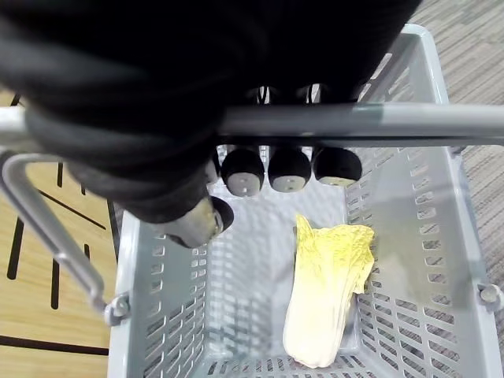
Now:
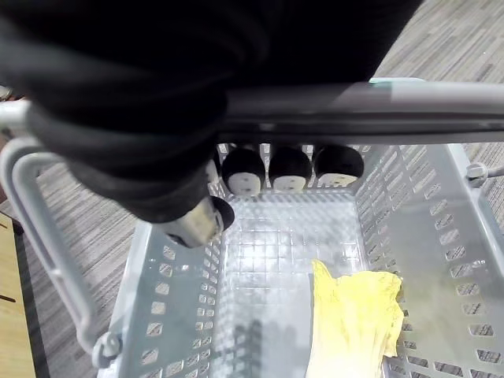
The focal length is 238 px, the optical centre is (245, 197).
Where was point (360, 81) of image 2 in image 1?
on the gripper
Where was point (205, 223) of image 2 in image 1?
on the gripper
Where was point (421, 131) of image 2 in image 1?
on the gripper
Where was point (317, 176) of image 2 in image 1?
on the gripper
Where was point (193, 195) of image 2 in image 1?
on the gripper
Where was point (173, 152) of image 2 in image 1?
on the gripper
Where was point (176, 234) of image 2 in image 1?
on the gripper
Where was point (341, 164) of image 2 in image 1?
on the gripper
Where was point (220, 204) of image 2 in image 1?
on the gripper
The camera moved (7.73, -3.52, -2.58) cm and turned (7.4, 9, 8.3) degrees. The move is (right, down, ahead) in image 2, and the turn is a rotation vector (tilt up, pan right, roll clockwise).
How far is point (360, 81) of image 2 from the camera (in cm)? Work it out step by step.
Same point in image 1: it moves with the camera, so can't triangulate
Depth by eye ≈ 7.7 cm
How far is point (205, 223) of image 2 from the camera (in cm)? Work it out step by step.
Same point in image 1: it moves with the camera, so can't triangulate
Depth by eye ≈ 9.3 cm
